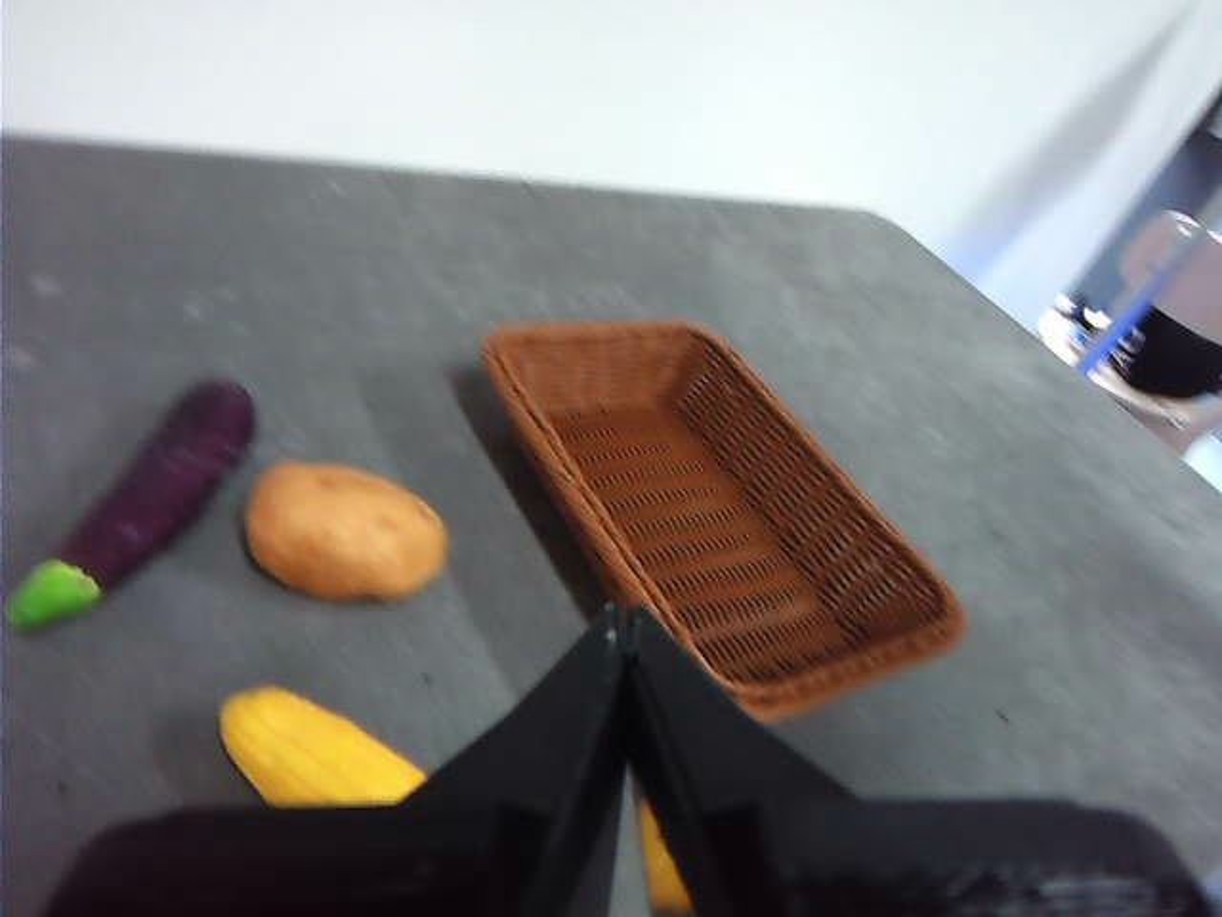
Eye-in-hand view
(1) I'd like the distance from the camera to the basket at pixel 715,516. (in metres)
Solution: About 0.558 metres.
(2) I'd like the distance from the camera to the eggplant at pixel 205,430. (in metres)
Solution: About 0.434 metres.
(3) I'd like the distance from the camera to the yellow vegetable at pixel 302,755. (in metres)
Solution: About 0.328 metres.
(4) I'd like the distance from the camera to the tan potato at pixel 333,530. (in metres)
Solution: About 0.395 metres.
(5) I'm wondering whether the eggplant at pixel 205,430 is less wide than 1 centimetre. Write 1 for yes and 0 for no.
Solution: 0
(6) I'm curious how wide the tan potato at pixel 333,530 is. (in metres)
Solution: Something like 0.063 metres.
